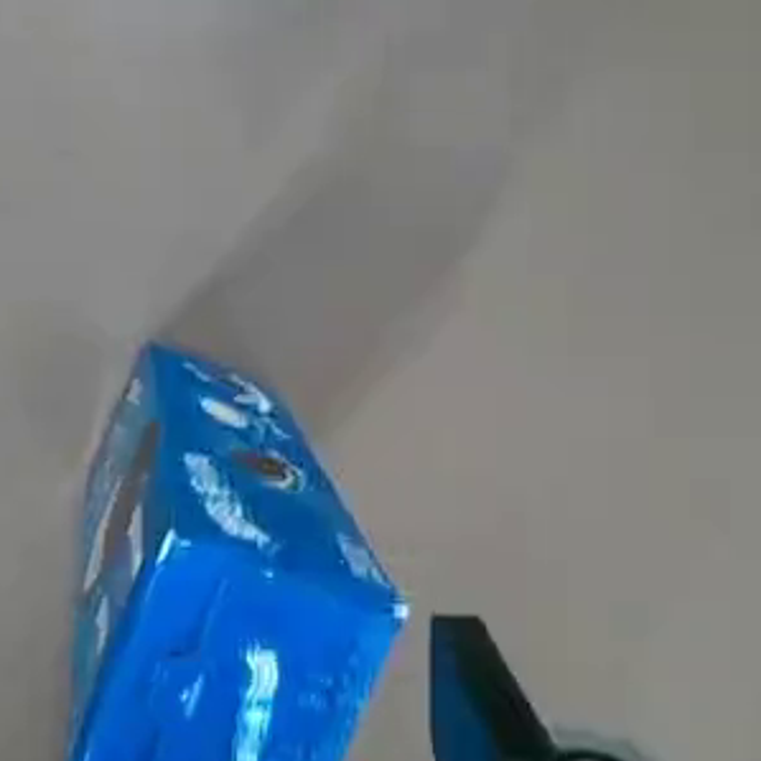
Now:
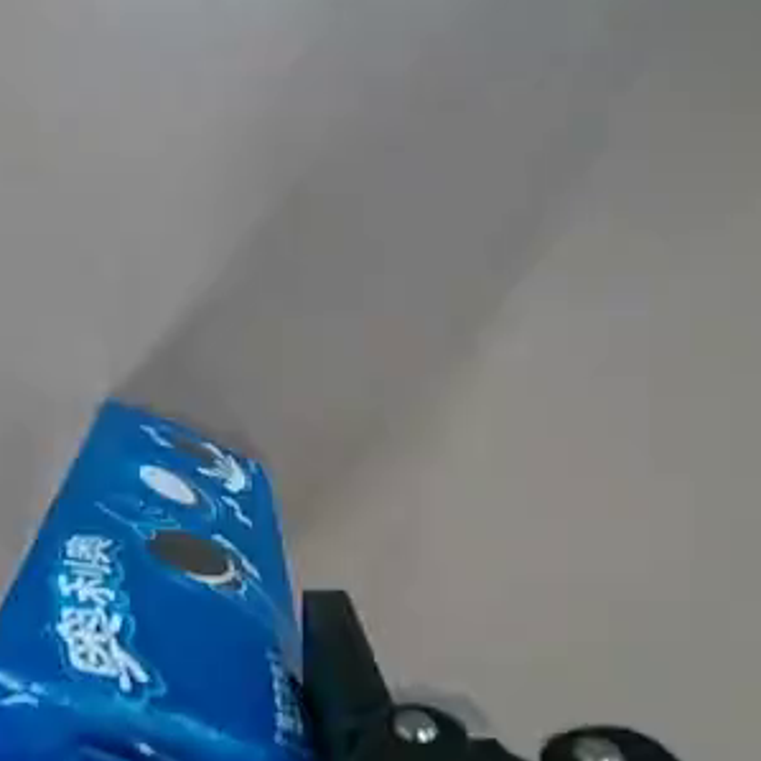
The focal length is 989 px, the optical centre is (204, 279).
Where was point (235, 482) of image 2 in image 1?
[263, 405]
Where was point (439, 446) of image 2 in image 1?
[415, 366]
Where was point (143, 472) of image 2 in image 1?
[203, 403]
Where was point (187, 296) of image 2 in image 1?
[208, 257]
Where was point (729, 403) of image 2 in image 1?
[642, 319]
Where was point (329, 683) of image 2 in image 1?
on the gripper
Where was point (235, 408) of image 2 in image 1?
[251, 345]
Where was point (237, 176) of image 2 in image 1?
[245, 158]
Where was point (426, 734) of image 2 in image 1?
on the gripper
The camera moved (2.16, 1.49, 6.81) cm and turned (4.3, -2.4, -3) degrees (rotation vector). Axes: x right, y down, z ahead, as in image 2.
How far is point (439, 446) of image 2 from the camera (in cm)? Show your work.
Same point in image 1: (415, 366)
Lens distortion: small
Without the rotation = (415, 366) rotated by (-4.3, 2.4, 3) degrees = (454, 455)
Disparity in x = 454 - 439 = 15 px
Pixels from centre = 454 - 204 = 250 px
Depth = (focal length · move right - pixels from centre · move ahead) / disparity = (989 · 2.16 - 250 · 6.81) / 15 = (2136.24 - 1702.5) / 15 = 433.74 / 15 = 28.9 cm
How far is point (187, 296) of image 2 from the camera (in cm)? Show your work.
Same point in image 1: (208, 257)
Lens distortion: small
Without the rotation = (208, 257) rotated by (-4.3, 2.4, 3) degrees = (249, 333)
Disparity in x = 249 - 187 = 62 px
Pixels from centre = 249 - 204 = 45 px
Depth = (focal length · move right - pixels from centre · move ahead) / disparity = (989 · 2.16 - 45 · 6.81) / 62 = (2136.24 - 306.45) / 62 = 1829.79 / 62 = 29.5 cm
